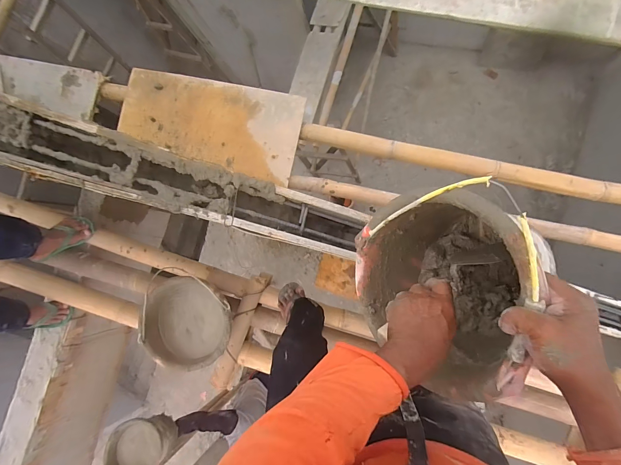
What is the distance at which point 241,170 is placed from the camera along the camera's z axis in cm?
141.2

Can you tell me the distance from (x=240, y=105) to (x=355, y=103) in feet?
4.331

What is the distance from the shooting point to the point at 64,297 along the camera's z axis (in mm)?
1132

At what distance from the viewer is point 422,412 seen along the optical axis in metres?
0.549

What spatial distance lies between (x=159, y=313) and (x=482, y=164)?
4.321ft

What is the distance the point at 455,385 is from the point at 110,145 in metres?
0.701

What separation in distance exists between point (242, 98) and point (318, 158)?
1.539 m

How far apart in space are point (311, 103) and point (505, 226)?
2035 mm

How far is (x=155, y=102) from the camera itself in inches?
57.84

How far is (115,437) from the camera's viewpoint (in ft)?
4.190

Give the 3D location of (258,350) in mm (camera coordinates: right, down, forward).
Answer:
(-192, 437, 1121)

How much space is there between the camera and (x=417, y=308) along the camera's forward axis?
1.278 feet

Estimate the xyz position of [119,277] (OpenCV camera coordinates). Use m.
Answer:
(-0.724, 0.169, 1.153)

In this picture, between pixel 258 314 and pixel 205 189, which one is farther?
pixel 258 314

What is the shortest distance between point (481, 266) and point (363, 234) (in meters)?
0.224

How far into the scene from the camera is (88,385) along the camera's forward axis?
1.356 metres

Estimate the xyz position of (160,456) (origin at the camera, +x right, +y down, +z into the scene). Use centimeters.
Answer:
(-61.7, 92.4, 125.1)

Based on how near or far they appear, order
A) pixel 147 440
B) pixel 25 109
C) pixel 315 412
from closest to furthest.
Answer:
pixel 315 412 → pixel 25 109 → pixel 147 440

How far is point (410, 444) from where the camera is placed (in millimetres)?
410

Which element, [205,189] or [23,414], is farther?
[23,414]

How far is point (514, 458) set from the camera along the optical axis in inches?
40.94

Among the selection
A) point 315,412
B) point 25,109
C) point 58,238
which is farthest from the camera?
point 58,238

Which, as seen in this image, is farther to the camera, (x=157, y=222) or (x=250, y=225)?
(x=157, y=222)
